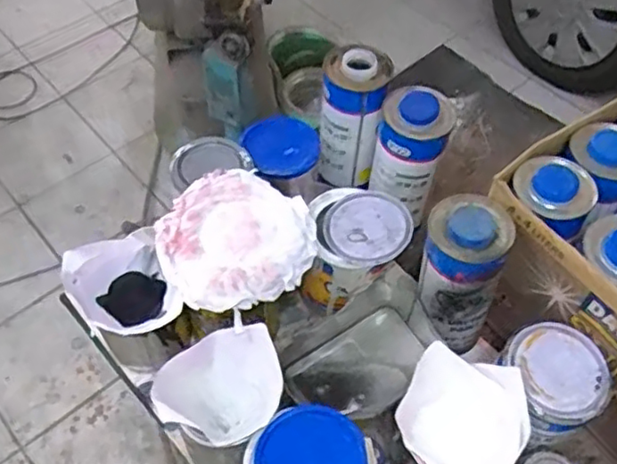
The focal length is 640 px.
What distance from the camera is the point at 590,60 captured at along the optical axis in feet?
6.86

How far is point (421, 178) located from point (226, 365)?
335 mm

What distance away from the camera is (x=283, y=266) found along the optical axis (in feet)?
2.15

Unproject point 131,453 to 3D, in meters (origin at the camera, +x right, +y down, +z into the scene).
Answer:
(-0.393, 0.492, 1.421)

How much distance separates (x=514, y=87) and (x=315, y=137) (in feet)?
5.81

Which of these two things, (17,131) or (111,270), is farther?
(17,131)

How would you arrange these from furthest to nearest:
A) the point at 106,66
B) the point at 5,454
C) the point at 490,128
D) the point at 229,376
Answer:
the point at 106,66 → the point at 5,454 → the point at 490,128 → the point at 229,376

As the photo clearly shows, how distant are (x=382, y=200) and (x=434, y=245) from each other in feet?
0.36

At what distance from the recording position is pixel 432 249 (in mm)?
650

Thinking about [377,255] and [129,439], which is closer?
[377,255]

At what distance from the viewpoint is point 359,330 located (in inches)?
31.50

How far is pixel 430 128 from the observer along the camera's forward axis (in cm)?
73.4

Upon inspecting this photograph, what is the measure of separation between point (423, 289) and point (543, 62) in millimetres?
1827

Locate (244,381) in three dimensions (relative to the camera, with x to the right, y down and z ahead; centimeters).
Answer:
(-6.5, 15.3, 65.7)

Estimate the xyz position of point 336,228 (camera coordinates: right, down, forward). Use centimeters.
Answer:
(3.1, -0.3, 71.8)

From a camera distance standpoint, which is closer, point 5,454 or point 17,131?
point 5,454

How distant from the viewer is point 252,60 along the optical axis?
156.0 cm

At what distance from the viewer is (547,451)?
2.143 ft

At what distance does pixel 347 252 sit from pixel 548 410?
0.25 metres

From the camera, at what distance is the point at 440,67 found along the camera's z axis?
1153mm

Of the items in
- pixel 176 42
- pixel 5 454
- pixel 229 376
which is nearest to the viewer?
pixel 229 376

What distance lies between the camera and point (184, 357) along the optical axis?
636 mm

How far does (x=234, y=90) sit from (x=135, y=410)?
82.0cm
